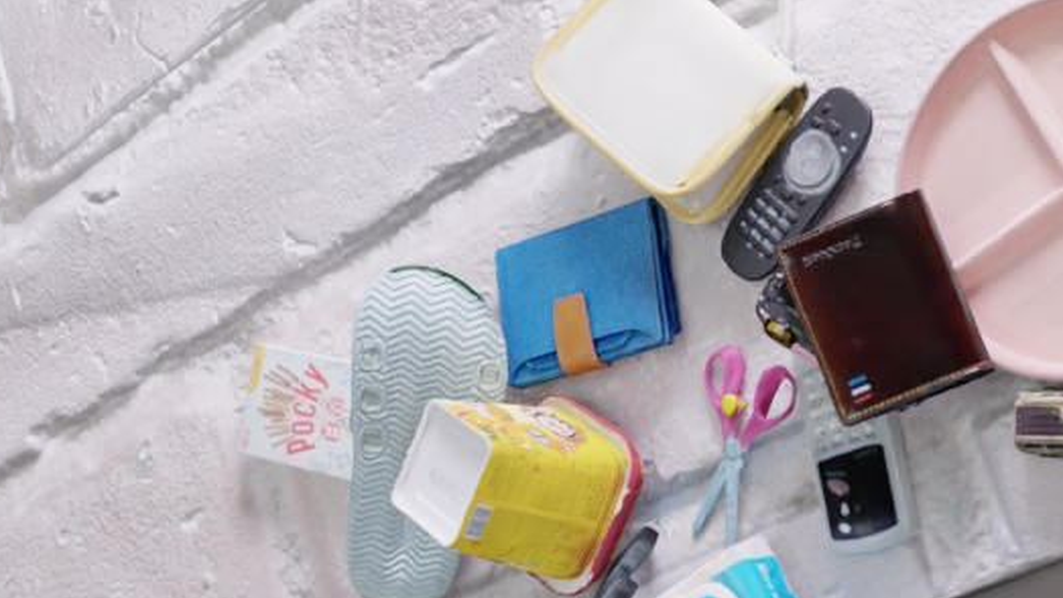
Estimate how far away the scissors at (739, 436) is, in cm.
118.6
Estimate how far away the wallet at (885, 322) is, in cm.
109.7
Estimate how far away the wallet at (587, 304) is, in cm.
124.9
